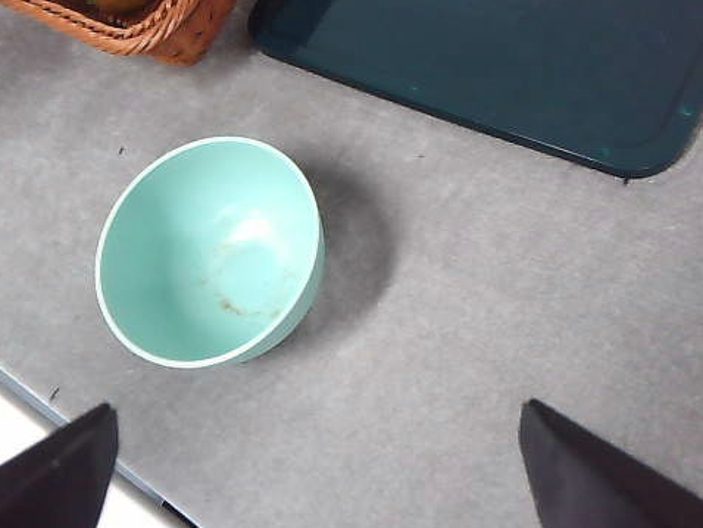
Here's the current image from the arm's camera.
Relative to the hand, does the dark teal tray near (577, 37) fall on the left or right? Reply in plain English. Relative to the gripper, the dark teal tray is on the right.
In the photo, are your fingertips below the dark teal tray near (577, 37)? Yes.
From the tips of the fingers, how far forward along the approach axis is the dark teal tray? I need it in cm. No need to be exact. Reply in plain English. Moving straight along its axis, the tool tip reaches the level of the dark teal tray after 27 cm.
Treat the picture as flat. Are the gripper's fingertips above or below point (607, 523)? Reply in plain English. In the picture, the gripper's fingertips are above point (607, 523).
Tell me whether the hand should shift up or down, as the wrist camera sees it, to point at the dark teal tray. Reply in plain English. In my own camera frame, to point at the dark teal tray I have to go up.
